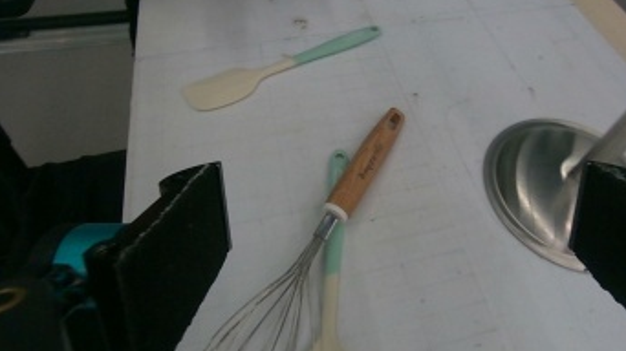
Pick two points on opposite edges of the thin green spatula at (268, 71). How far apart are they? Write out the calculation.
True span ≈ 20.9 cm
Edge pixels: (188, 102), (378, 29)
Apparent span = √((378 − 188)² + (102 − 29)²) = 204 px
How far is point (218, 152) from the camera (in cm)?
33.3
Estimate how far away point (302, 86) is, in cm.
38.2
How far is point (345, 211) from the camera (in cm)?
28.6
